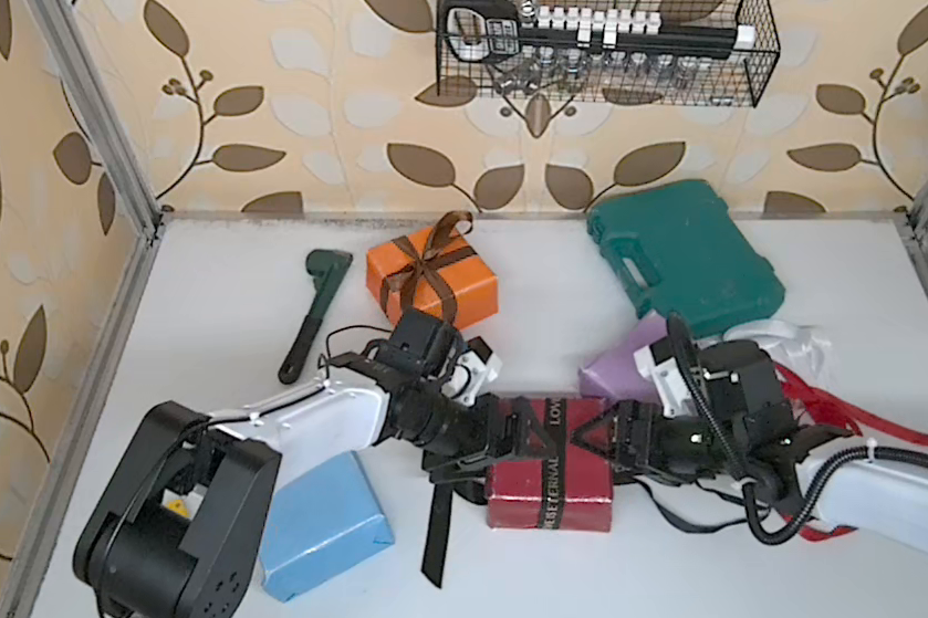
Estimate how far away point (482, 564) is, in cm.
90.2
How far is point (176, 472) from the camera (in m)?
0.53
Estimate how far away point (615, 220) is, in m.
1.16
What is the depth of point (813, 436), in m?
0.69
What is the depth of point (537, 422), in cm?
84.3
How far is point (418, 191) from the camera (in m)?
1.22
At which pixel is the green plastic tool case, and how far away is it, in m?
(680, 254), 1.123 m
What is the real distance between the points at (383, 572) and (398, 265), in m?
0.38
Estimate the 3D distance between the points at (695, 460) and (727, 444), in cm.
7.9
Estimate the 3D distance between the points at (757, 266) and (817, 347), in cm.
13.3
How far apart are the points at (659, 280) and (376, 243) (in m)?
0.39
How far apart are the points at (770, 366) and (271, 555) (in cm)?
52.2
